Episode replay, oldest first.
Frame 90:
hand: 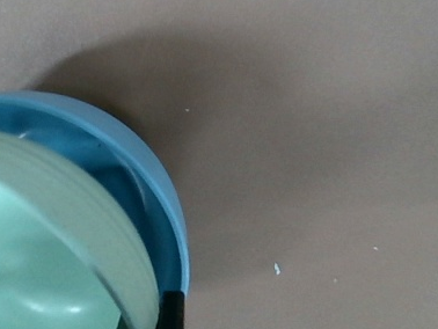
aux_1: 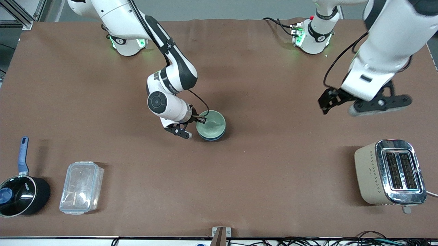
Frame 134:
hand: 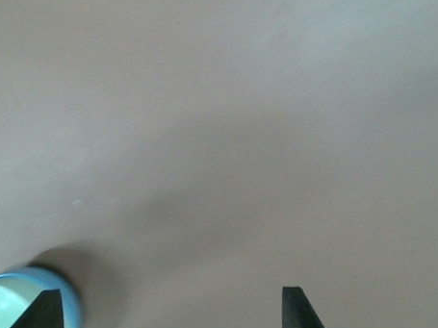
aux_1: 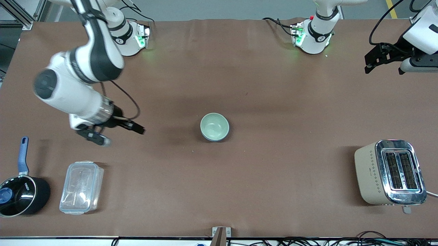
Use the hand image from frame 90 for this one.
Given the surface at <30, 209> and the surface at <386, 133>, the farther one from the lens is the surface at <386, 133>.
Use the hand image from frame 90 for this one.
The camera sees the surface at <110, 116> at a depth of 19.2 centimetres.
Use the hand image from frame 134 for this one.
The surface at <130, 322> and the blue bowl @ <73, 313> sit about 7.3 centimetres from each other.
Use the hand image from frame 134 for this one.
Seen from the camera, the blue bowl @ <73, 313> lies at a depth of 44.1 centimetres.
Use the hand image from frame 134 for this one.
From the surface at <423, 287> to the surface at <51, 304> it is 40.4 centimetres.
